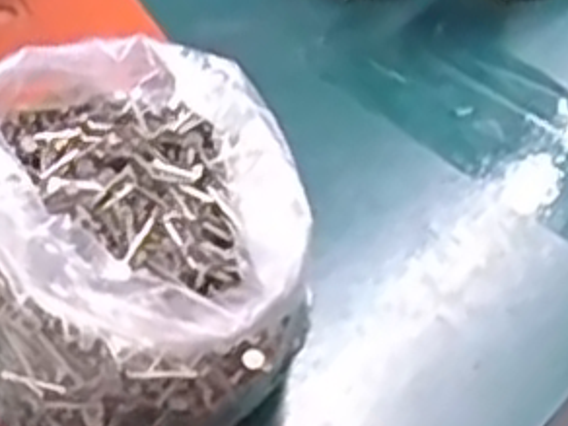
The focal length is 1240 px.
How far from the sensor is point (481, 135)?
1.634 feet

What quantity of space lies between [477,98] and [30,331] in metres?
0.25

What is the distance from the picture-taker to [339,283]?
1.457 feet

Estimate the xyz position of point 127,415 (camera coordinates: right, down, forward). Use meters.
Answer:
(-0.041, 0.053, 0.326)

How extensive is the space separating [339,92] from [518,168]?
0.250 ft

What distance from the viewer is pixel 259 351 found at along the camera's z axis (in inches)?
13.05

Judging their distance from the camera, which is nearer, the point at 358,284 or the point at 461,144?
the point at 358,284

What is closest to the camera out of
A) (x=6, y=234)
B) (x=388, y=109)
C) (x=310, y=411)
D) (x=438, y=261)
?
(x=6, y=234)

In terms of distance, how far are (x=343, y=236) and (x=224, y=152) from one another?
105 mm

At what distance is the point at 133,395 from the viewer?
1.053 ft

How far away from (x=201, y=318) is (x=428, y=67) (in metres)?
0.24

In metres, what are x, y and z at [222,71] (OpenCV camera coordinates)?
(-0.019, -0.044, 0.381)

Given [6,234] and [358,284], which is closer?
[6,234]

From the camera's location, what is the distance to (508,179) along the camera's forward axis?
48.2 cm

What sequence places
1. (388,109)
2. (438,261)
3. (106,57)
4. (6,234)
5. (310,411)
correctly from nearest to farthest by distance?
1. (6,234)
2. (106,57)
3. (310,411)
4. (438,261)
5. (388,109)

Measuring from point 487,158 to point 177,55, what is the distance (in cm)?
15.9

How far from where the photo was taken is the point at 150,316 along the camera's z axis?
1.006ft

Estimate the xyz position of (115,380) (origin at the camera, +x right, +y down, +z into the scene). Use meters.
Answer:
(-0.043, 0.043, 0.318)

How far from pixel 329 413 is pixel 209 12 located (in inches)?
7.41

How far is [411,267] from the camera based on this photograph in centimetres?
45.4

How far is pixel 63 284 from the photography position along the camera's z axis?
307 mm

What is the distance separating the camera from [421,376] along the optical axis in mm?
425

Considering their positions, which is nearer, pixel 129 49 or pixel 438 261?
pixel 129 49
